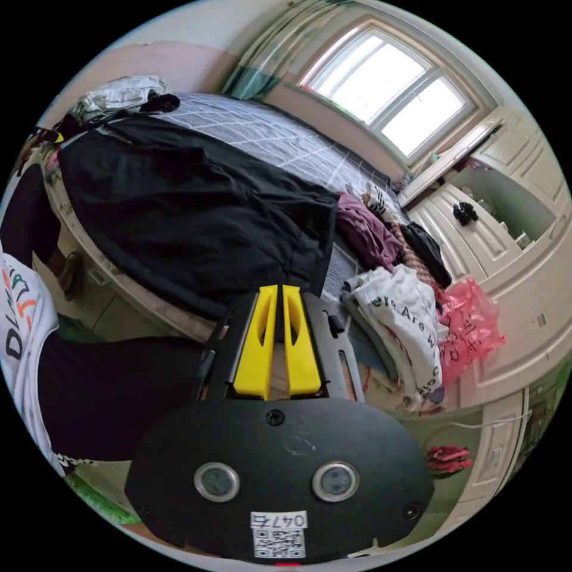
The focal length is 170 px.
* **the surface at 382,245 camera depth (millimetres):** 457
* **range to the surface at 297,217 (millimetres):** 371
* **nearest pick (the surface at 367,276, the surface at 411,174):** surface at 367,276
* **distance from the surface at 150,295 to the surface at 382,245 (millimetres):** 574
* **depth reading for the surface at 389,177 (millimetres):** 1518
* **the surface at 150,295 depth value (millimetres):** 191
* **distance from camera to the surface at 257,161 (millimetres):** 438
